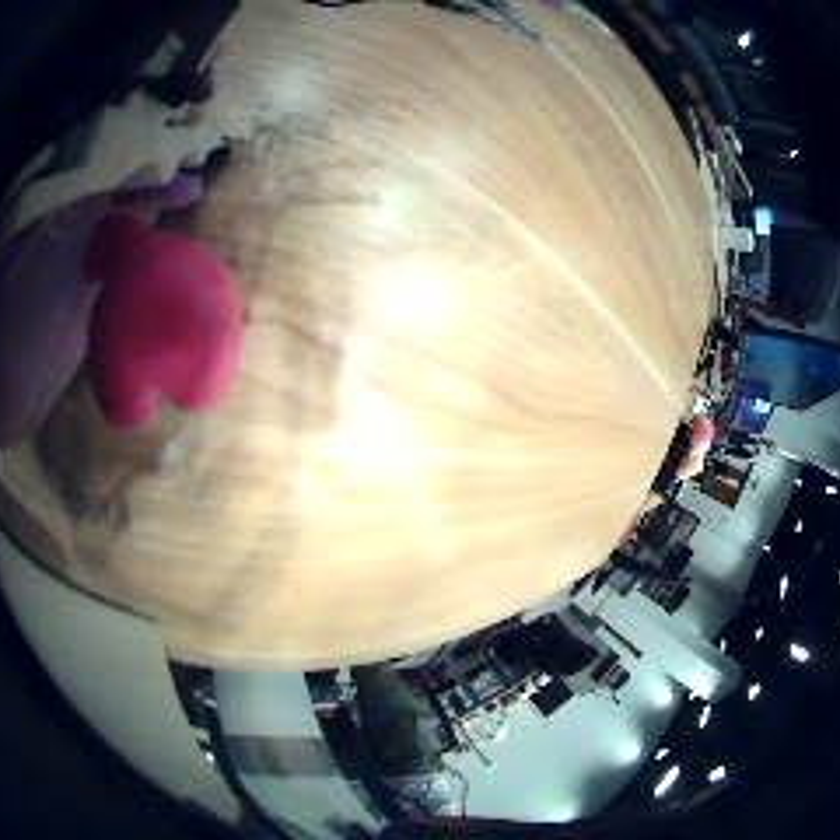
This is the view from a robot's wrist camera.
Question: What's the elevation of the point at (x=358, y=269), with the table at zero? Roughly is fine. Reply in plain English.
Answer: Relative to the table, the height of the point at (x=358, y=269) is 0.00 m.

